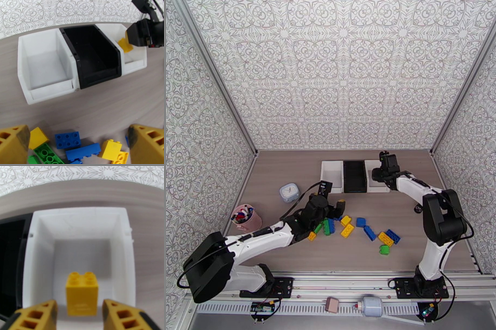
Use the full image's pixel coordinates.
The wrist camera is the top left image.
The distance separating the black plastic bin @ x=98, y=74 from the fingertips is 182 millimeters.
